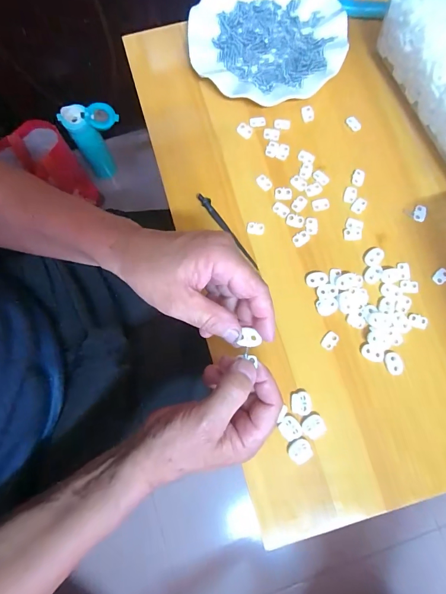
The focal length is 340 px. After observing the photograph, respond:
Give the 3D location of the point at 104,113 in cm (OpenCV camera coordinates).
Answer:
(-25.6, -39.7, 73.4)

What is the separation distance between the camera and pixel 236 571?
0.774 meters

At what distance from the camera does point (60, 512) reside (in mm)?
271

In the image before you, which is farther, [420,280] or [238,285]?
[420,280]

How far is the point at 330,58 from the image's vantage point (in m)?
0.395

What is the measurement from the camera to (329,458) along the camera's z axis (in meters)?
0.331

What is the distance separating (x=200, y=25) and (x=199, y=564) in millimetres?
1016

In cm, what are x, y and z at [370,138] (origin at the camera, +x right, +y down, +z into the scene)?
(17.4, -18.7, 40.0)

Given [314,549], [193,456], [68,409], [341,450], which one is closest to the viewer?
[193,456]

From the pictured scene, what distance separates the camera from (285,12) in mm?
422

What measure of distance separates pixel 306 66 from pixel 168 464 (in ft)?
1.468

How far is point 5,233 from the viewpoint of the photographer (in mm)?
305

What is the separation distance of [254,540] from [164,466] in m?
0.719

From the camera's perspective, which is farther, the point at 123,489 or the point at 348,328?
the point at 348,328

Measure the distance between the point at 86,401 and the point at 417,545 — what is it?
0.803m

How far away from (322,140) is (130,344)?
0.336 meters

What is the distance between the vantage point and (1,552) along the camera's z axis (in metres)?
0.265

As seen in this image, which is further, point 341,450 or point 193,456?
point 341,450

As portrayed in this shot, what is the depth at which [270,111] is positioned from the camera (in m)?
0.401

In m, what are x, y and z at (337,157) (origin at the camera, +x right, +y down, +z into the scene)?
(0.132, -0.160, 0.391)

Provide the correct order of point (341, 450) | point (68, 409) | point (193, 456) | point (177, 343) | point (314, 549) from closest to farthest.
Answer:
point (193, 456) < point (341, 450) < point (68, 409) < point (177, 343) < point (314, 549)

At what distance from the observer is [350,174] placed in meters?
0.386

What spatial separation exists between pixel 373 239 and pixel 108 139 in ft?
2.749
